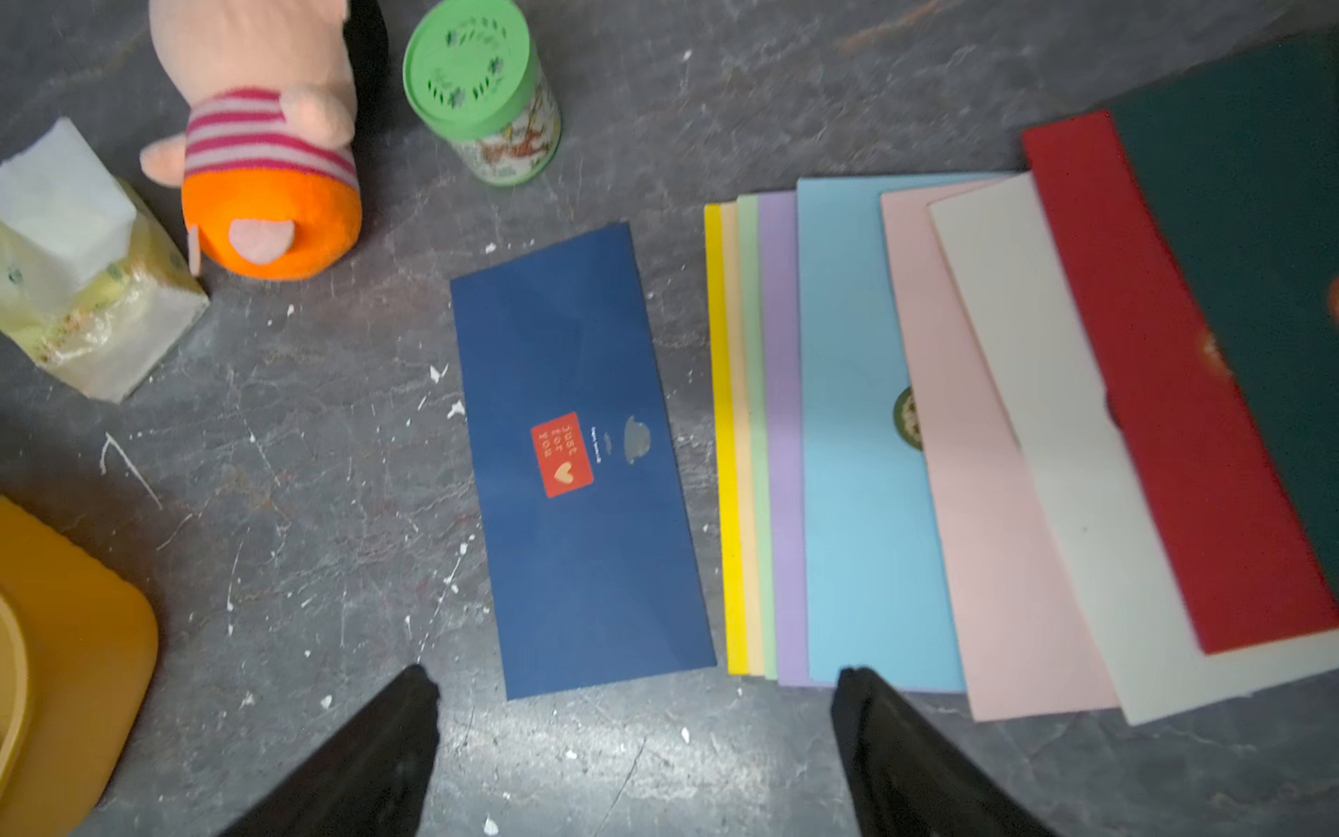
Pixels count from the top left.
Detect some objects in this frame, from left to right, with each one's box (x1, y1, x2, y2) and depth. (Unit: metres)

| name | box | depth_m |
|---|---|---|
| plush pig toy | [141, 0, 387, 280] | 0.227 |
| green lidded canister | [403, 0, 561, 186] | 0.229 |
| dark blue envelope | [452, 224, 716, 699] | 0.243 |
| light blue envelope | [798, 174, 987, 692] | 0.216 |
| pink envelope | [882, 180, 1118, 721] | 0.207 |

